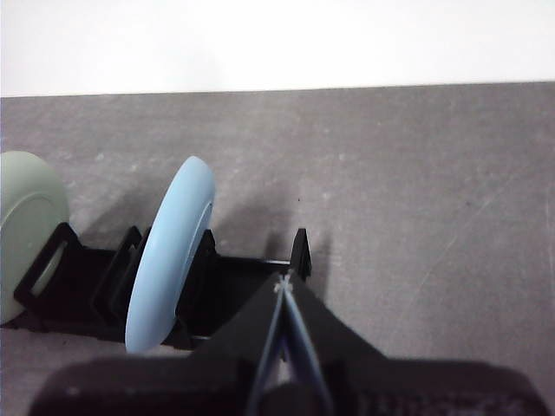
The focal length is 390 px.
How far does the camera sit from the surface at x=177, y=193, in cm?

32 cm.

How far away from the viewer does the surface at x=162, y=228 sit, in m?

0.30 m.

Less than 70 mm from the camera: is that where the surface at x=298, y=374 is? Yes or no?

No.

